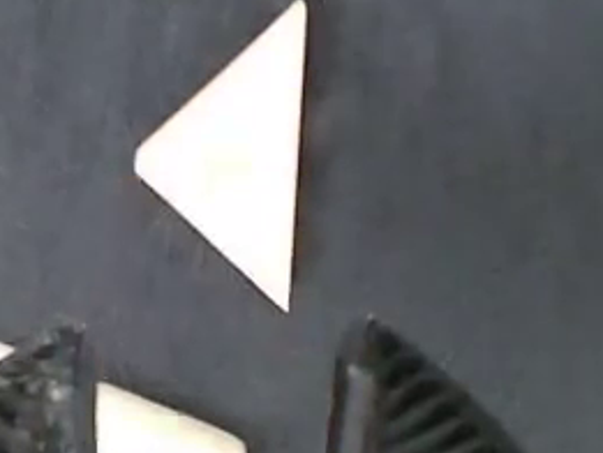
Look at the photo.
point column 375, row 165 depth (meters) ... 0.17
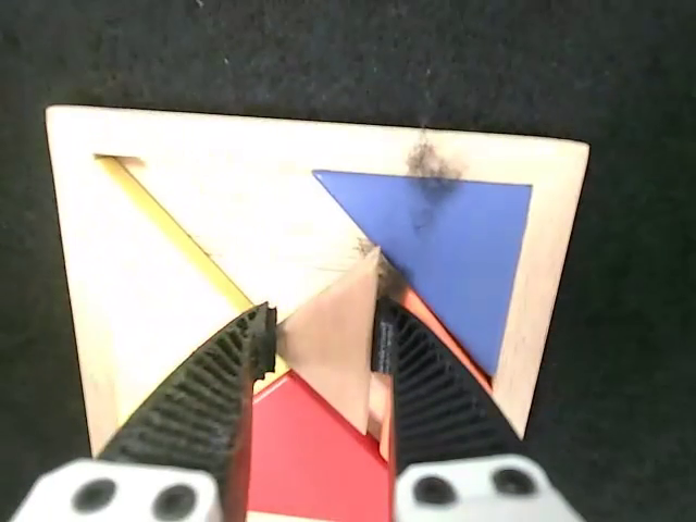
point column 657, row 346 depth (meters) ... 0.12
